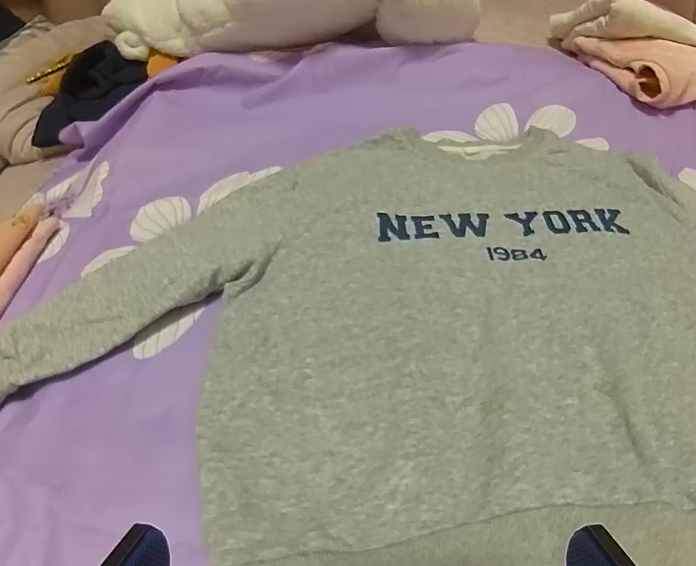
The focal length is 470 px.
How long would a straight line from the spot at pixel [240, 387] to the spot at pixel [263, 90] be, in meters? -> 0.464 m.
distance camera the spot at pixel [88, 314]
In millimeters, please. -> 346 mm.
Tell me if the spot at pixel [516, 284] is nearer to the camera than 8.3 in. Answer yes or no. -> No.
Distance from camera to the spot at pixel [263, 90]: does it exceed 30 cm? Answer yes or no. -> Yes.
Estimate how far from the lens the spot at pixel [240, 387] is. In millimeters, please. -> 281 mm.
